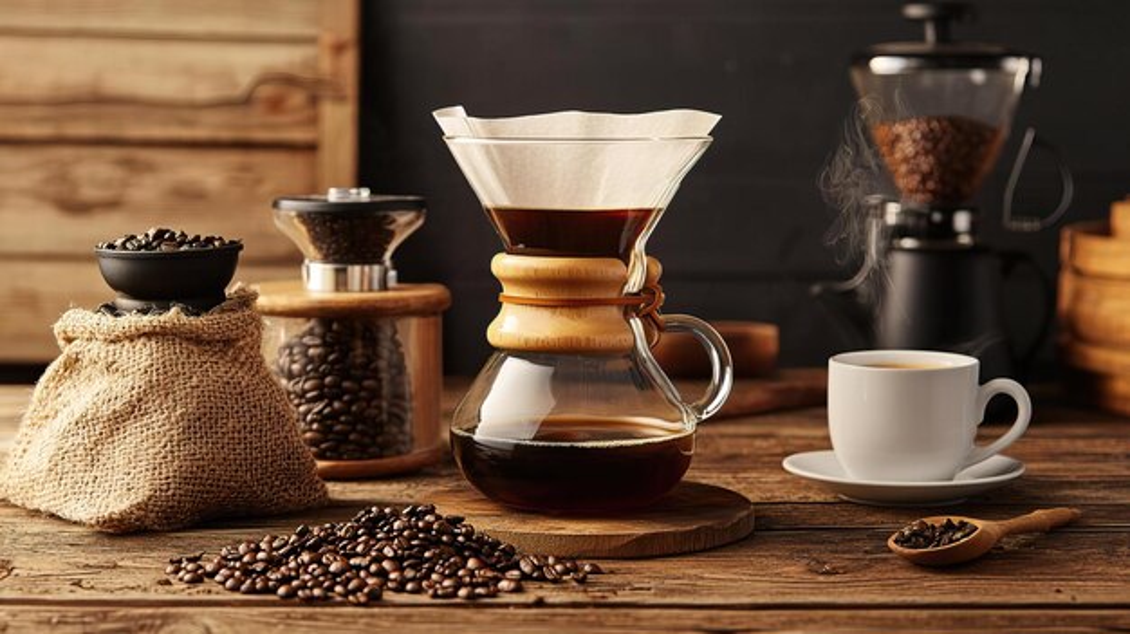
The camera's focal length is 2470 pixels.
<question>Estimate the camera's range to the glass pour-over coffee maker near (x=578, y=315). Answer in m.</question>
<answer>1.40</answer>
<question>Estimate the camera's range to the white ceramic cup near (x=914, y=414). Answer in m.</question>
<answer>1.47</answer>
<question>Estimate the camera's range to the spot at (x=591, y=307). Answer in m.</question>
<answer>1.40</answer>
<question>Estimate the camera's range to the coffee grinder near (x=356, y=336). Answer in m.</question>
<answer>1.57</answer>
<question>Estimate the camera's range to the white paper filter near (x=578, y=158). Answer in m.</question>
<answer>1.37</answer>
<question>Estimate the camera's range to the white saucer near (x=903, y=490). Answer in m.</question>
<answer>1.47</answer>
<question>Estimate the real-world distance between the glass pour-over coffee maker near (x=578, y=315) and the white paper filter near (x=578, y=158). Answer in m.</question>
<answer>0.09</answer>
